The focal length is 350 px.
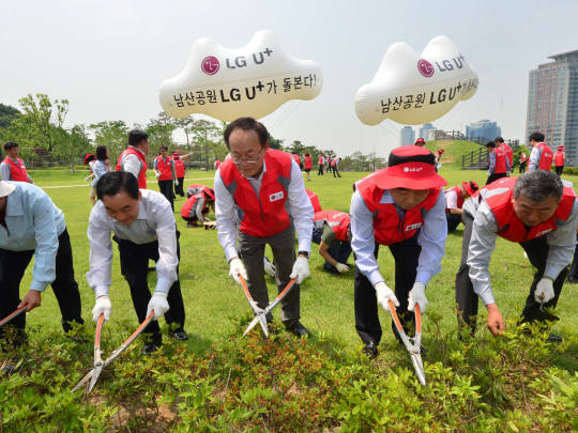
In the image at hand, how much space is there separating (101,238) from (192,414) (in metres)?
1.61

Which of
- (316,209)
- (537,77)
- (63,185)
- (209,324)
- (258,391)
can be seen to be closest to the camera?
(258,391)

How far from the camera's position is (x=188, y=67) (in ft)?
22.3

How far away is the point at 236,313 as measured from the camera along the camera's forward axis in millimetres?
3867

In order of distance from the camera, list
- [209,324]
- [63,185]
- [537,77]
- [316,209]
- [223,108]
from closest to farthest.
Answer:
[209,324]
[316,209]
[223,108]
[63,185]
[537,77]

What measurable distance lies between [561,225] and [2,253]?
4.10 meters

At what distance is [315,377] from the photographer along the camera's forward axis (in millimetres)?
2259

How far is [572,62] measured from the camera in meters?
57.1

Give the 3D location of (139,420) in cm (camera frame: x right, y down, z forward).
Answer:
(-81, 111, 188)

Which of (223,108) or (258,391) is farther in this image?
(223,108)

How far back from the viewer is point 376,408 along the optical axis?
1.66 meters

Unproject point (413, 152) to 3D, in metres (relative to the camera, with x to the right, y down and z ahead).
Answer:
(0.80, -0.41, 2.35)

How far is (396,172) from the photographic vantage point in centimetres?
231

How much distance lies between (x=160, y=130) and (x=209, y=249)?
4164cm

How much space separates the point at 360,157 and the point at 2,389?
41766 mm

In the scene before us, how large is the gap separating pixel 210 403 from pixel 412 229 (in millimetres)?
1820

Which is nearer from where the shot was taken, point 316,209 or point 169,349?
point 169,349

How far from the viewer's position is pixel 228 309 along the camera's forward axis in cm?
398

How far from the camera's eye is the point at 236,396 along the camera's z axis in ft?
6.28

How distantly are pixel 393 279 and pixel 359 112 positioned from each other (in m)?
5.43

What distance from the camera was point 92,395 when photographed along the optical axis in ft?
6.30

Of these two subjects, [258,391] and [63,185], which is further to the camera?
[63,185]

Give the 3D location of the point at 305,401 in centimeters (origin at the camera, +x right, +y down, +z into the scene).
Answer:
(8, 95, 183)
